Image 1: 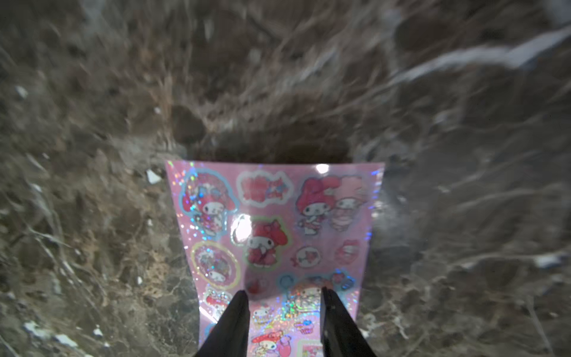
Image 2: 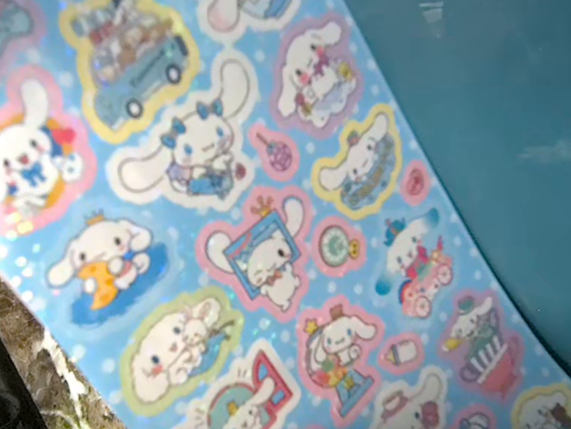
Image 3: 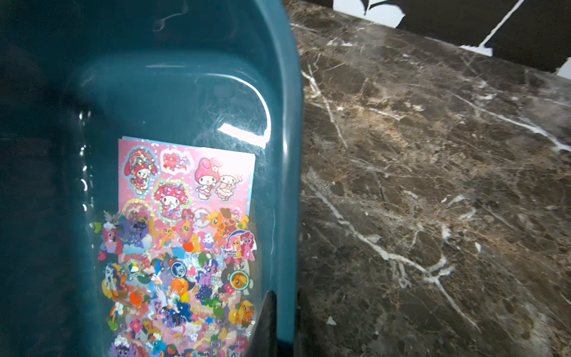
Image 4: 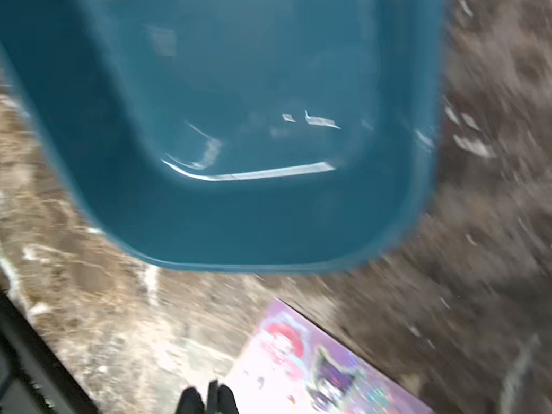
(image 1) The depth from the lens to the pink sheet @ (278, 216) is 9.0 centimetres.
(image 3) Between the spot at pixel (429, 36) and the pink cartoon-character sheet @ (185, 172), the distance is 44.9 centimetres.
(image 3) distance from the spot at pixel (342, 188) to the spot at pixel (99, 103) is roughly 21.0 centimetres
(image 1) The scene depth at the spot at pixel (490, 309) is 10.0 centimetres.
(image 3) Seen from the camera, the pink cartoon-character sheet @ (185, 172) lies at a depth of 12.1 centimetres.
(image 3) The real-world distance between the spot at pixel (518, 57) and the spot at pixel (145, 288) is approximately 56.9 centimetres.
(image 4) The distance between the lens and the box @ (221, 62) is 17.2 centimetres.
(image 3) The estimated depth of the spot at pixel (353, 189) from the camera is 22.1 centimetres.
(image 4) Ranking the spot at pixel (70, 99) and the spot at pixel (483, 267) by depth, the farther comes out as the spot at pixel (483, 267).
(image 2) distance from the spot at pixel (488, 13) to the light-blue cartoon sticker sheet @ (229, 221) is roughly 6.7 centimetres
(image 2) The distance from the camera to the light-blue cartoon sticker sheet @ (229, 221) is 10.0 centimetres.
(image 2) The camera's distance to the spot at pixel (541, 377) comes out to 13.4 centimetres.
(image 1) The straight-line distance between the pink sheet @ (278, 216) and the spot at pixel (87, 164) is 9.6 centimetres.
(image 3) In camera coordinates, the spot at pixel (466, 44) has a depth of 34.5 centimetres.
